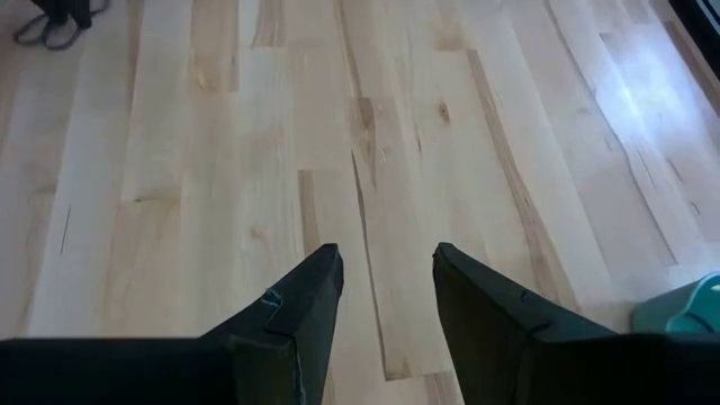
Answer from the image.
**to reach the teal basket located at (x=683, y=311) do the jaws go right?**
yes

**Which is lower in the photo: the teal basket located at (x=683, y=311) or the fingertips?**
the teal basket located at (x=683, y=311)

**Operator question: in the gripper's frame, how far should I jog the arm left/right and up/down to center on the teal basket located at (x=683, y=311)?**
right 0.174 meters, down 0.076 meters

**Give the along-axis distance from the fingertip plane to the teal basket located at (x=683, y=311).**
about 0.075 meters

